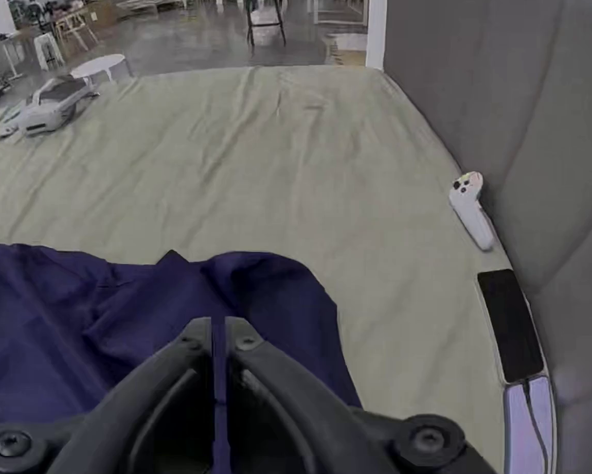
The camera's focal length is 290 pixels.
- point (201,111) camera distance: 59.3 cm
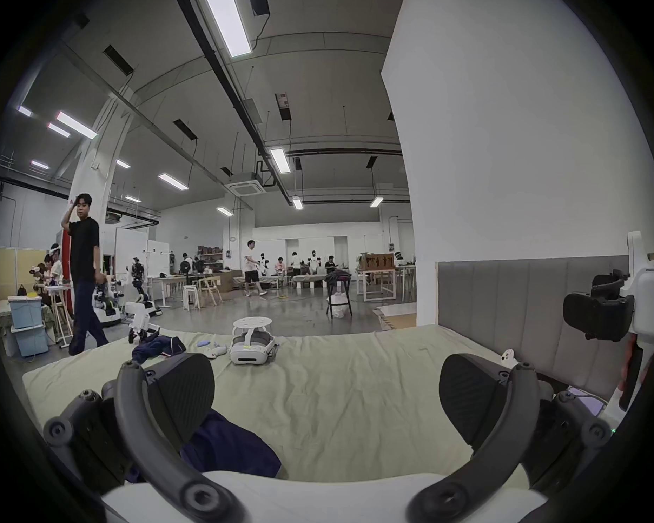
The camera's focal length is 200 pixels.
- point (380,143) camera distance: 560.4 cm
